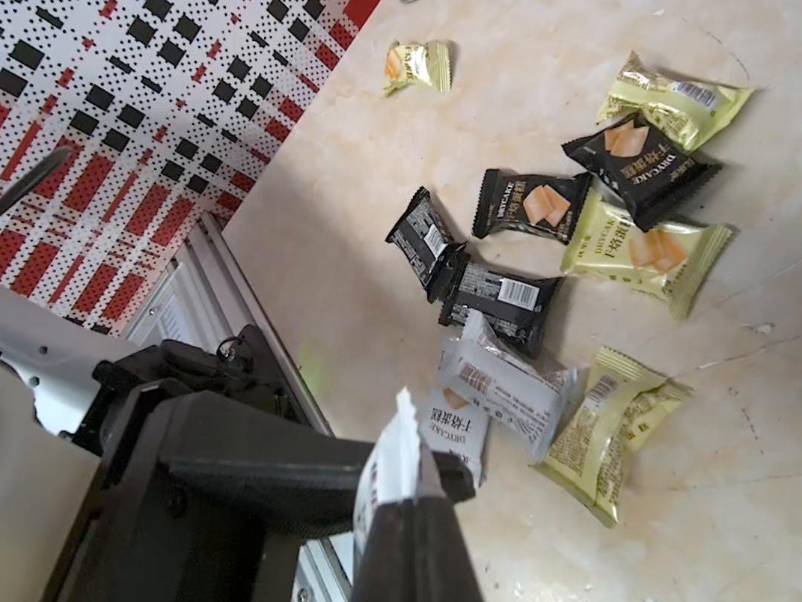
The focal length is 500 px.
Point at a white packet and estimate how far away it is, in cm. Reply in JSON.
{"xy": [521, 397], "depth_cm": 29.7}
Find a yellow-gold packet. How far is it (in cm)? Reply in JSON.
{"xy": [631, 397], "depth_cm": 26.4}
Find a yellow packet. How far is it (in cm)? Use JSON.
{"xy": [690, 107], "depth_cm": 29.8}
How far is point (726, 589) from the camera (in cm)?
23.6
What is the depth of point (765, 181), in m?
0.28
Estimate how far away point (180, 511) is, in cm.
13.8
